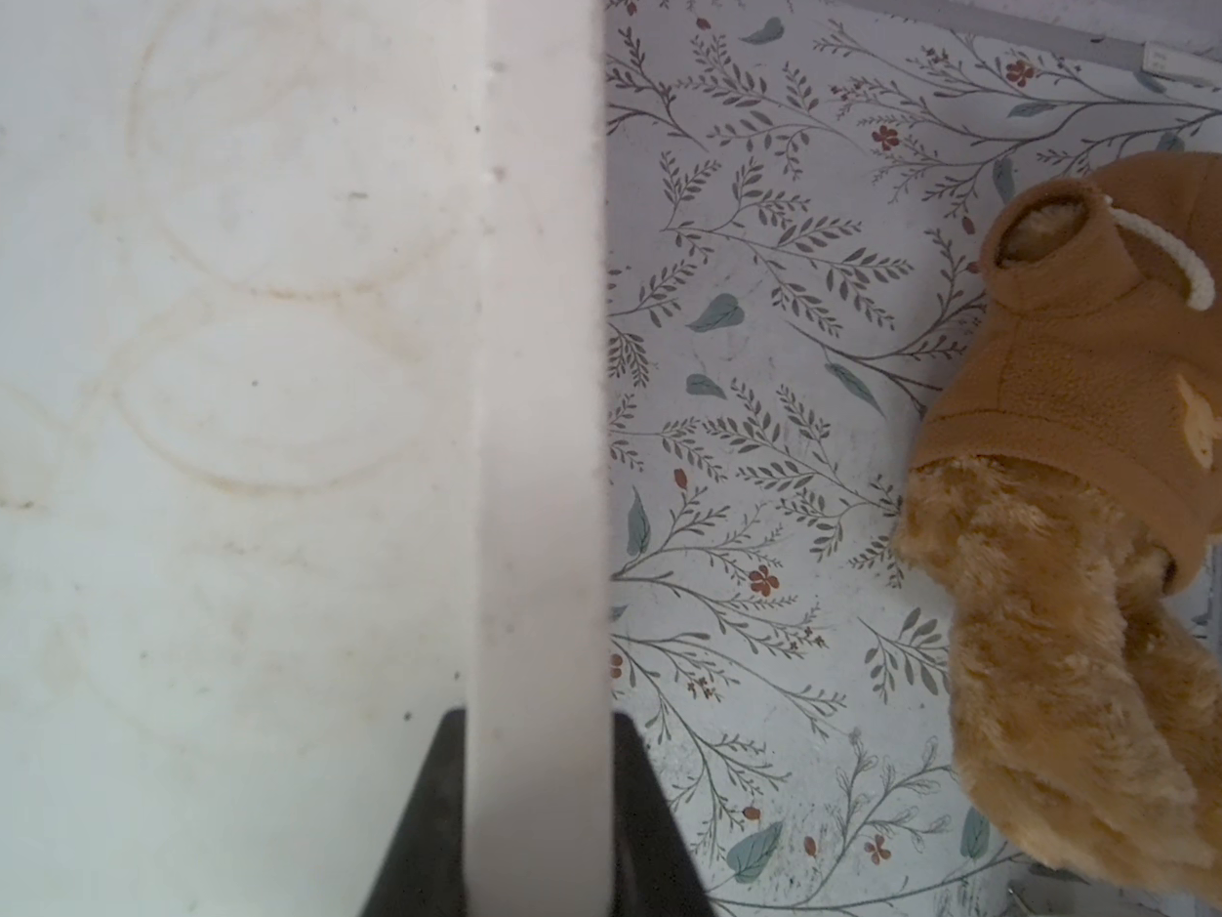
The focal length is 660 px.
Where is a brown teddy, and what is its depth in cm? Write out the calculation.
Pixel: (1164, 288)
Edge pixels: (1111, 166), (1145, 888)
Apparent size = √((1145 - 1111)² + (888 - 166)²) = 723 px
Physical size ≈ 27.9 cm
Depth = focal length · physical size / apparent size = 660 · 27.9 / 723 = 25.5 cm
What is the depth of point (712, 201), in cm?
37.5
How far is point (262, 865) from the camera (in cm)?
9.5
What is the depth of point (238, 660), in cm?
9.8
